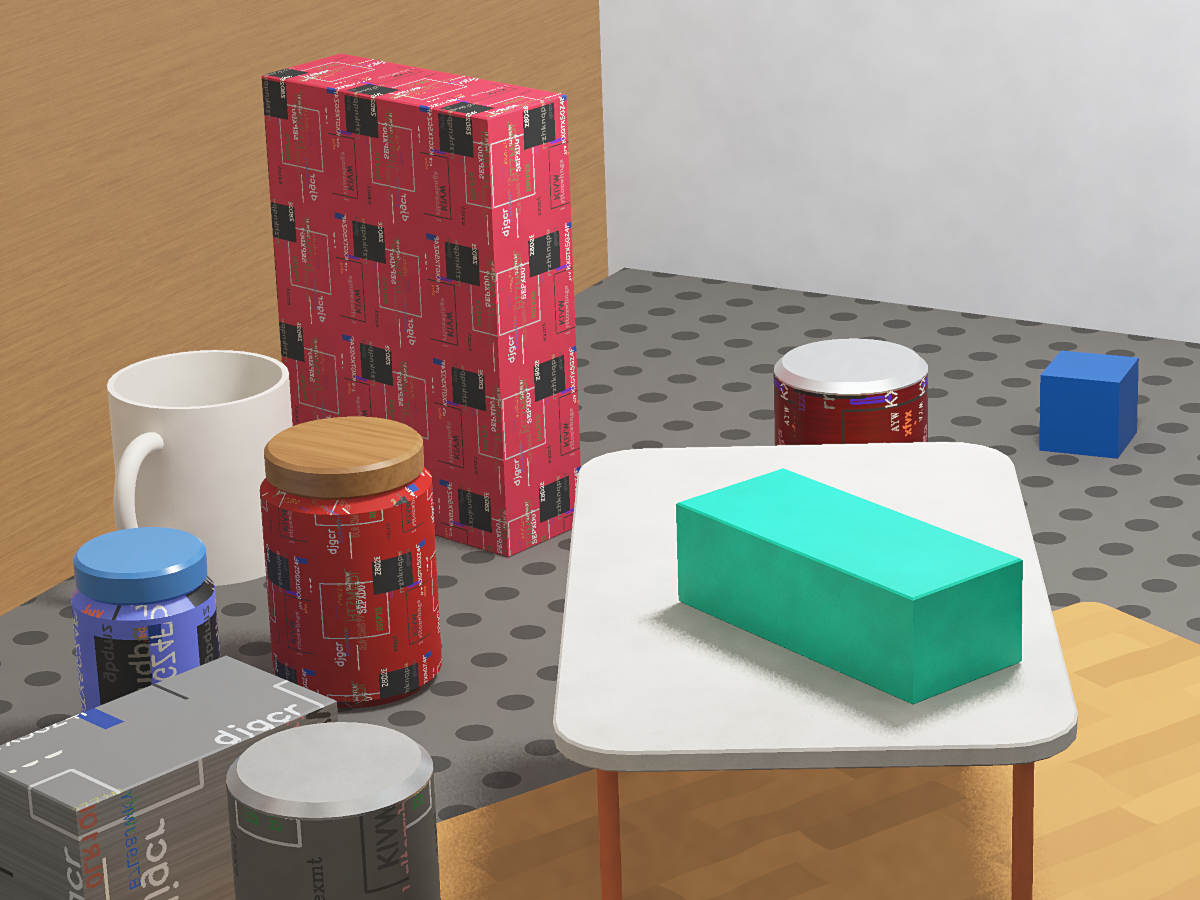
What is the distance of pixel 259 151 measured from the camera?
5173 mm

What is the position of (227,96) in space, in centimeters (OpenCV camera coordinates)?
(-62.8, -59.6, 552.1)

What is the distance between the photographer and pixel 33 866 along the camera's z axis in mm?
1266

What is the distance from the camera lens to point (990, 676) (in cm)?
115.8

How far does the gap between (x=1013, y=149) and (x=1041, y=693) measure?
2.769 feet

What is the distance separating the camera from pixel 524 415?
162.8 centimetres

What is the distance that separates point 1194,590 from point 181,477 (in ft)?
1.620

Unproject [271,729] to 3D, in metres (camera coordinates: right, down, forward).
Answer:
(-0.130, 0.111, 1.296)

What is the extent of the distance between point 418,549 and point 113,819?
25.9 cm

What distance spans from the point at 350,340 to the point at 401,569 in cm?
24.5

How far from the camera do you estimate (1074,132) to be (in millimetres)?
1917

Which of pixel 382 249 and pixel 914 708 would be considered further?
pixel 382 249

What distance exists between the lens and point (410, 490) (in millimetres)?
1456

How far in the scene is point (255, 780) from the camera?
1.157 meters

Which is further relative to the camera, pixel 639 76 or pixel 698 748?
pixel 639 76

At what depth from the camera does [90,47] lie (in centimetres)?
590.2

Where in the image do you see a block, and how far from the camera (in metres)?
(851,584), 1.147 metres

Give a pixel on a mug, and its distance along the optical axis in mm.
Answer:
(199,450), 1595 mm
